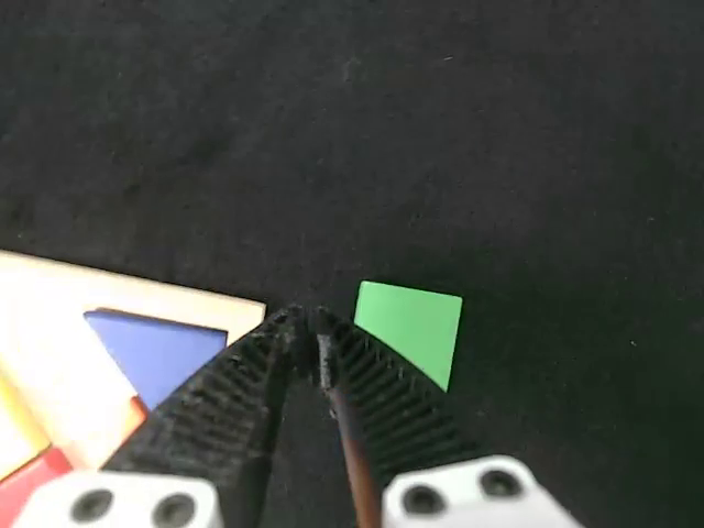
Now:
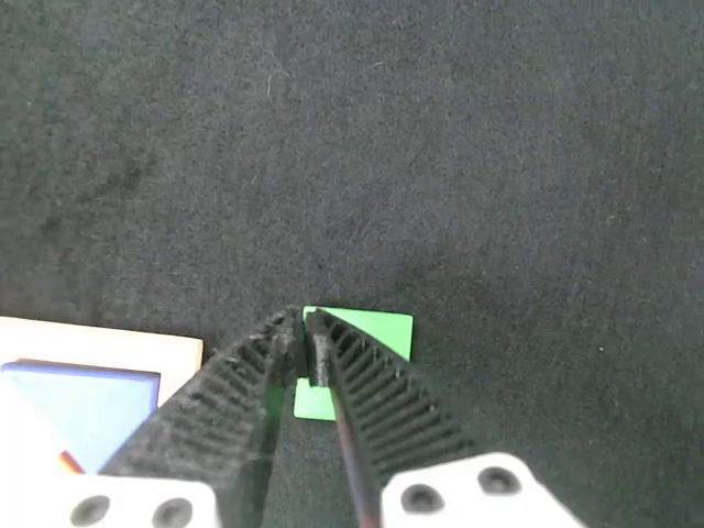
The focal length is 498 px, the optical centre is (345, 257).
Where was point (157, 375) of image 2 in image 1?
[225, 333]
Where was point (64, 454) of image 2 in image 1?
[135, 399]
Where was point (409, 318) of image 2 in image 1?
[459, 299]
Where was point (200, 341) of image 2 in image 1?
[263, 305]
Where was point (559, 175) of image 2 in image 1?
[606, 175]
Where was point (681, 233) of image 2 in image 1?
out of view
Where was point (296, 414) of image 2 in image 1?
hidden
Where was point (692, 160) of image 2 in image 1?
out of view
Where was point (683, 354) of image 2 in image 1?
out of view
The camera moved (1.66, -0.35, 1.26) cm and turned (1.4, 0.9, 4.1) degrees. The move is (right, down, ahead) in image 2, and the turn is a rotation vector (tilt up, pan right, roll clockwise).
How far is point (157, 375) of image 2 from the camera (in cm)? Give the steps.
In image 1: (225, 333)
Lens distortion: small
Without the rotation = (225, 333) rotated by (-1.4, -0.9, -4.1) degrees = (222, 355)
Shift in x = 222 - 157 = 65 px
Pixels from centre = 222 - 345 = -123 px
Depth = (focal length × move right - pixels from centre × move ahead) / shift = (498 × 1.66 - (-123) × 1.26) / 65 = (826.68 - (-154.98)) / 65 = 981.66 / 65 = 15.1 cm
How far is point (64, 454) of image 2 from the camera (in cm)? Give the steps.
In image 1: (135, 399)
Lens distortion: small
Without the rotation = (135, 399) rotated by (-1.4, -0.9, -4.1) degrees = (135, 428)
Shift in x = 135 - 64 = 71 px
Pixels from centre = 135 - 345 = -210 px
Depth = (focal length × move right - pixels from centre × move ahead) / shift = (498 × 1.66 - (-210) × 1.26) / 71 = (826.68 - (-264.6)) / 71 = 1091.28 / 71 = 15.4 cm
